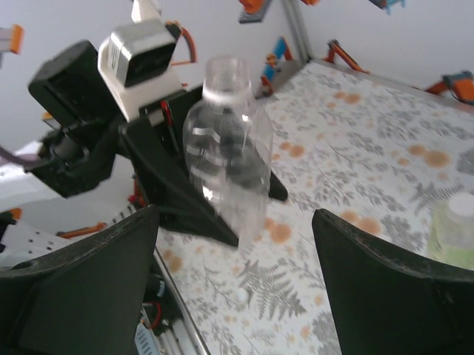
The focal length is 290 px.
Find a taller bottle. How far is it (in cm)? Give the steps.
Position in the image: (227, 131)
Edges: (222, 218), (232, 57)
Apparent span = sqrt((232 - 222)^2 + (218 - 57)^2) = 161 px
Actual span: about 11.6 cm
Distance = focal length * actual span / apparent span = 290 * 11.6 / 161 = 20.9 cm
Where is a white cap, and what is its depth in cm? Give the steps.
Position in the image: (461, 203)
Edges: (461, 193), (461, 221)
Apparent span = 221 - 193 = 28 px
Actual span: about 3.0 cm
Distance = focal length * actual span / apparent span = 290 * 3.0 / 28 = 31.1 cm
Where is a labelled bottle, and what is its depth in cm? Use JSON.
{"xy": [452, 236], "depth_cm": 32.5}
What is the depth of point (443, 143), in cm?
57.9
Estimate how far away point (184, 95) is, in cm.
24.9
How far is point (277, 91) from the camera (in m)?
0.990
